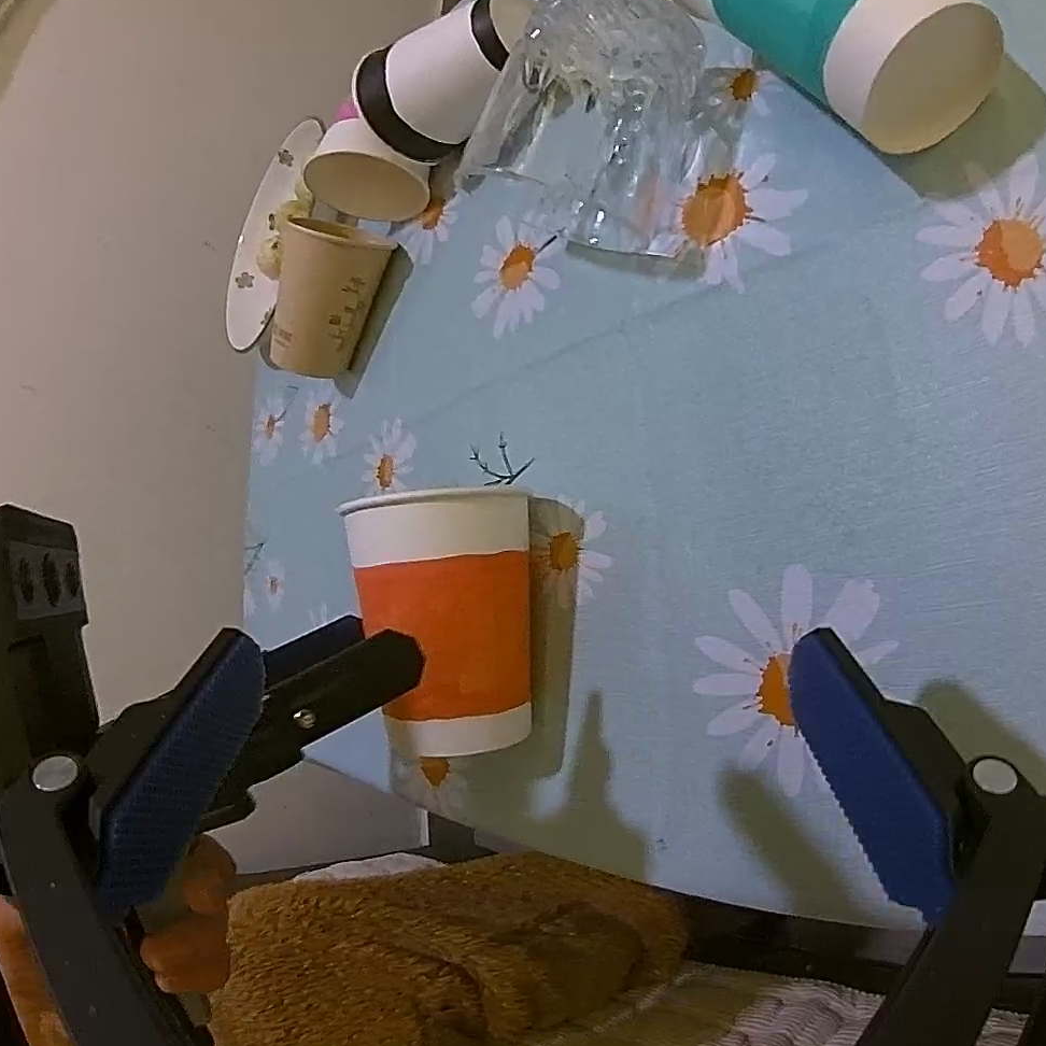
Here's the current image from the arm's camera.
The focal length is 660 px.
Taking image rows numbered from the bottom, is the row of the brown paper cup at (333,265) minus the row of the orange-sleeved paper cup at (440,561) positive or negative? Positive.
Rotate this image 180 degrees: would the brown paper cup at (333,265) then appear lower than the orange-sleeved paper cup at (440,561)? Yes.
Judging sizes from this photo as if everything were the same distance away, would you underestimate or overestimate the size of the orange-sleeved paper cup at (440,561) relative to the brown paper cup at (333,265)? Overestimate.
